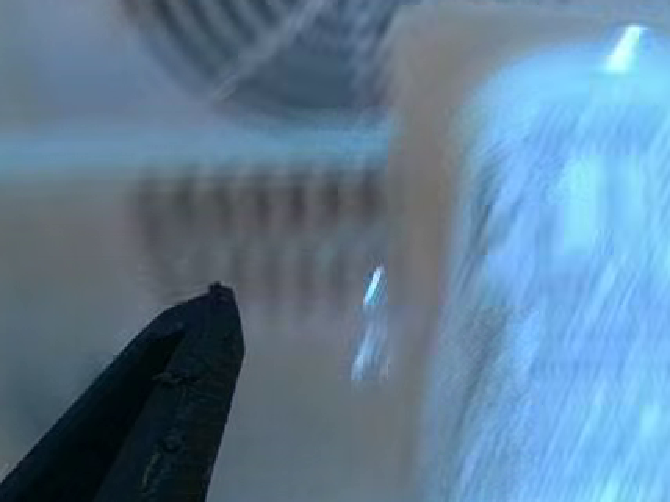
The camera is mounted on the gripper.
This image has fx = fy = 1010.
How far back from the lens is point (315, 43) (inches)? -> About 7.8 in from the camera.
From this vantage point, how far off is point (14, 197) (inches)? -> I'd estimate 8.5 in.
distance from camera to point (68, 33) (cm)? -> The camera is 20.2 cm from point (68, 33).
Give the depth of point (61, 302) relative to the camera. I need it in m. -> About 0.223 m.
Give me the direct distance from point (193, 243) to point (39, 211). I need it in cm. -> They're about 2.9 cm apart.
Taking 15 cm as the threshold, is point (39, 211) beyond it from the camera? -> yes
